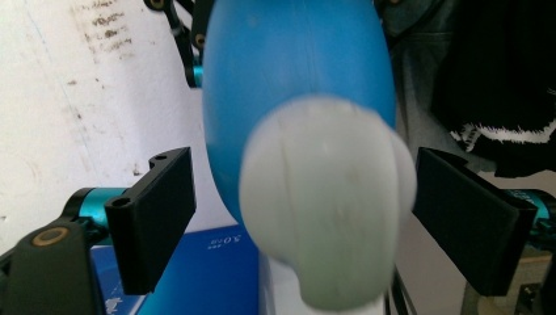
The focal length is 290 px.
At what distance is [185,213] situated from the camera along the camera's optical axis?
3.83 inches

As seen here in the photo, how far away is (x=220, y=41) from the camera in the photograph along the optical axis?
9.9 cm

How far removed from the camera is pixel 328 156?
62 millimetres

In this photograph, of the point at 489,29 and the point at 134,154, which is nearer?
the point at 134,154

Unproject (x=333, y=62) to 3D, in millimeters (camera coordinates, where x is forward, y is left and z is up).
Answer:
(83, -16, 28)

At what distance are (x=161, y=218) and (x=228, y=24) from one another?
67 millimetres

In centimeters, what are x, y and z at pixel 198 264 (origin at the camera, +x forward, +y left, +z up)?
(26.8, 7.5, -10.0)

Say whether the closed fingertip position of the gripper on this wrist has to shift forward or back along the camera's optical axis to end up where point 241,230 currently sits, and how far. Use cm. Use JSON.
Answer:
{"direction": "forward", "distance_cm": 19.8}

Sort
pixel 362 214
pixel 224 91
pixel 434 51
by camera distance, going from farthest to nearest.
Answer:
pixel 434 51 → pixel 224 91 → pixel 362 214

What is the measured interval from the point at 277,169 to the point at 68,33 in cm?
28.8

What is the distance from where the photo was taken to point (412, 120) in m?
0.42

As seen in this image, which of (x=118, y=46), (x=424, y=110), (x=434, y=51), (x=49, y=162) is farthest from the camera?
(x=424, y=110)

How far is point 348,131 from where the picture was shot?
6.5cm

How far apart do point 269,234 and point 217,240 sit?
250mm

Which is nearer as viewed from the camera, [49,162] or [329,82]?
[329,82]

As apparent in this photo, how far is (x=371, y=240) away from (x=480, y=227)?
33 millimetres

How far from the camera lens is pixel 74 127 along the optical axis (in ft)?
0.92

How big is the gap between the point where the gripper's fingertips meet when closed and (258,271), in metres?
0.17

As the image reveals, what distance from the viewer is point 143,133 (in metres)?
0.29

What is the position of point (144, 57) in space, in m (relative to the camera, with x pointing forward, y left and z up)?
(0.262, 0.123, 0.093)

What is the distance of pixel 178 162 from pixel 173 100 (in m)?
0.20

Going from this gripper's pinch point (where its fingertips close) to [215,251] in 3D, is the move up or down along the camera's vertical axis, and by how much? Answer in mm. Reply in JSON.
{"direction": "down", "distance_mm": 86}

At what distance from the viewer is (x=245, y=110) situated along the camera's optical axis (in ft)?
0.32

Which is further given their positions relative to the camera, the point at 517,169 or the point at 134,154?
the point at 517,169

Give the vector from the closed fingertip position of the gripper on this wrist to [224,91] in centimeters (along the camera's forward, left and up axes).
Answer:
(-1.5, 2.8, 3.0)

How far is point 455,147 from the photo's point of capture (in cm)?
41.6
